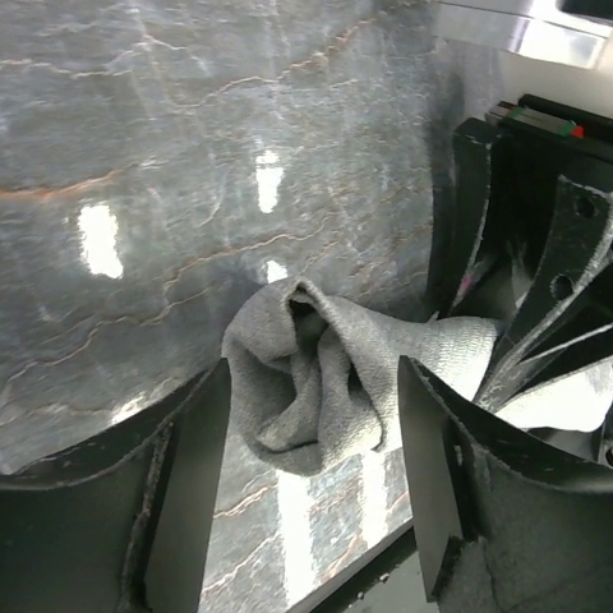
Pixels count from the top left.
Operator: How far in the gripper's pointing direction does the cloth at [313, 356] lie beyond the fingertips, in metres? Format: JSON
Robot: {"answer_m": 0.017}
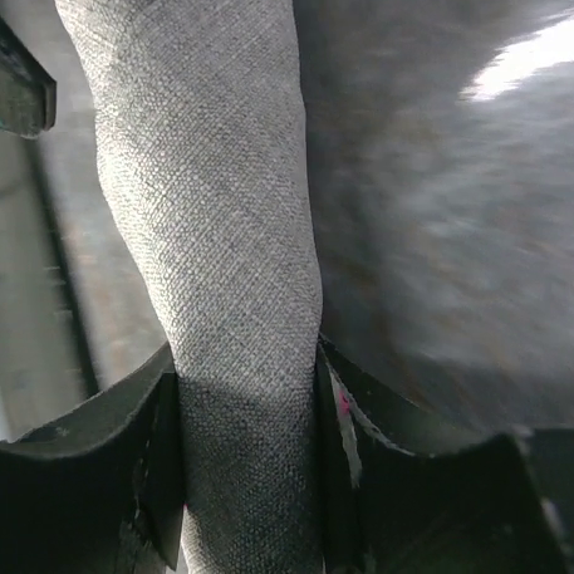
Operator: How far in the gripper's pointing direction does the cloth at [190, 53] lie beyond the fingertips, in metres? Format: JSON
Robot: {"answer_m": 0.019}
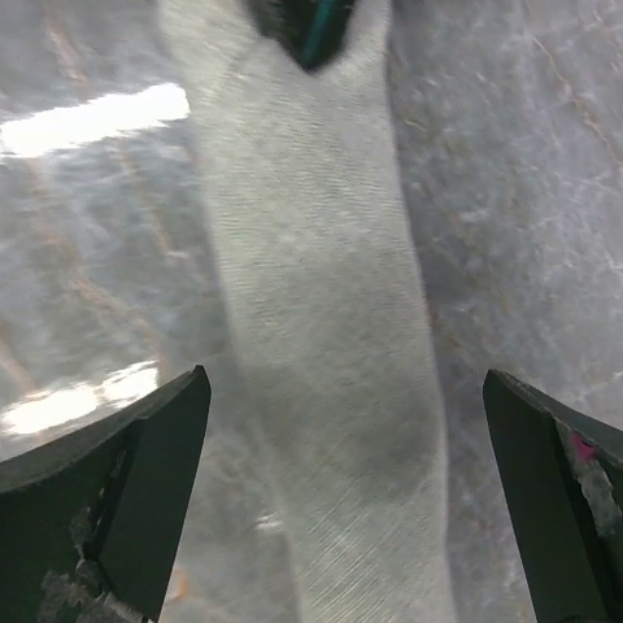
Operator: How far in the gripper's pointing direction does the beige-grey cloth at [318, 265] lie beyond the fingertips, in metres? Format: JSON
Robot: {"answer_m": 0.043}
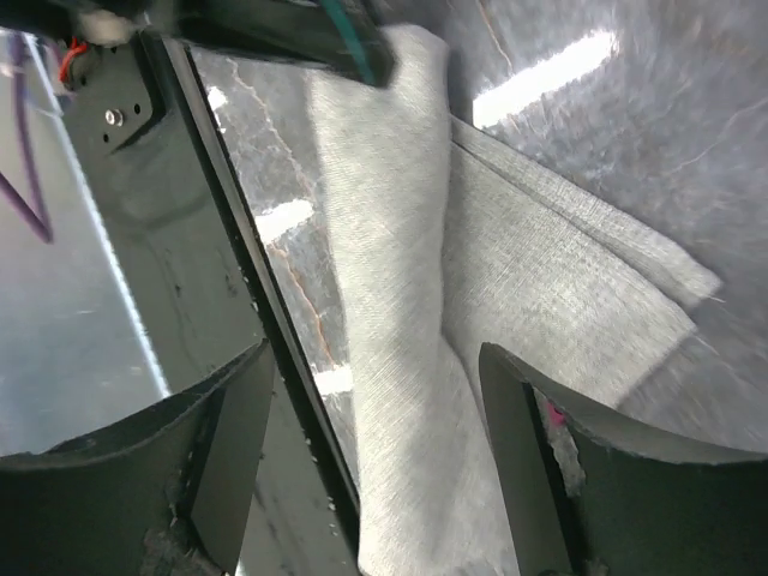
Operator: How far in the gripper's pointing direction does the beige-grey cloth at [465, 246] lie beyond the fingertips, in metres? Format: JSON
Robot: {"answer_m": 0.072}
